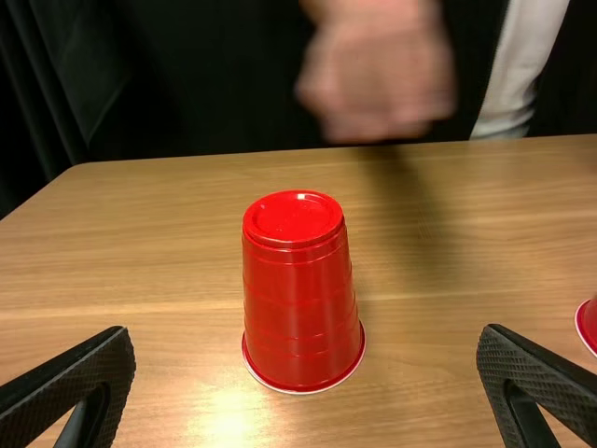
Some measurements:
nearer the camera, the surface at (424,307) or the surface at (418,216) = surface at (424,307)
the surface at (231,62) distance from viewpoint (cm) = 61
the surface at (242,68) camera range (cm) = 61
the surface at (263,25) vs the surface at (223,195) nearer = surface at (223,195)
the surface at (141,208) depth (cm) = 48
